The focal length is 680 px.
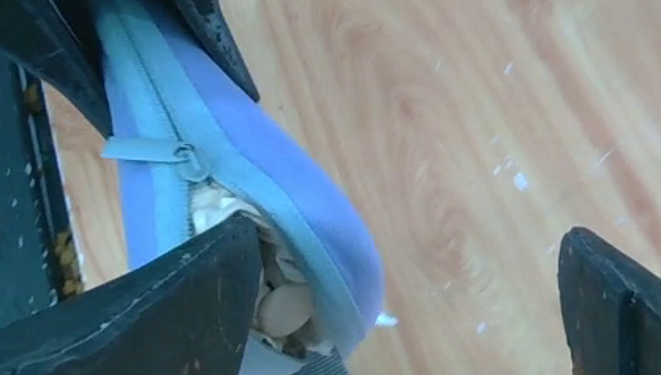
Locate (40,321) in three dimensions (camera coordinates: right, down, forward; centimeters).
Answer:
(-3.8, 1.8, 9.8)

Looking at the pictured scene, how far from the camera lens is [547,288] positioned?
1.042 feet

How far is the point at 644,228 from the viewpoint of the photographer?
0.329 metres

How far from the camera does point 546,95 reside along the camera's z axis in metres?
0.363

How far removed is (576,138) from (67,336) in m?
0.311

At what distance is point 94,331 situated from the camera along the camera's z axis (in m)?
0.093

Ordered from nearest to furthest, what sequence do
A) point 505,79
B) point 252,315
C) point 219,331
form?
1. point 219,331
2. point 252,315
3. point 505,79

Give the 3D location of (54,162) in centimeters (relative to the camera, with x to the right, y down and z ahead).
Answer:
(-13.1, -1.3, 34.9)

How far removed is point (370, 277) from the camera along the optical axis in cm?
16.6

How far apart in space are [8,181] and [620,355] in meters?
0.316

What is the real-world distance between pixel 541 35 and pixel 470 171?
101mm

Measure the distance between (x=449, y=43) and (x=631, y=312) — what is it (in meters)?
0.306

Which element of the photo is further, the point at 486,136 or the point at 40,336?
the point at 486,136

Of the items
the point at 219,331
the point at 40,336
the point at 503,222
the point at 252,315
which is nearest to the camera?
the point at 40,336

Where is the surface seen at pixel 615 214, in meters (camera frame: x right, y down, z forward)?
(0.147, 0.014, 0.333)

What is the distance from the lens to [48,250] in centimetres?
33.1

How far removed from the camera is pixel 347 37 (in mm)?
379

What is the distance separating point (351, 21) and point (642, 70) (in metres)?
0.171

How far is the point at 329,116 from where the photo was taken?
1.174 ft

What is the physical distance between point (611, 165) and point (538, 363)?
0.114 meters

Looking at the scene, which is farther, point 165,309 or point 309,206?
point 309,206

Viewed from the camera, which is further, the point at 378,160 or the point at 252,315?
the point at 378,160

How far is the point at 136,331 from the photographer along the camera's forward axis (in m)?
0.098
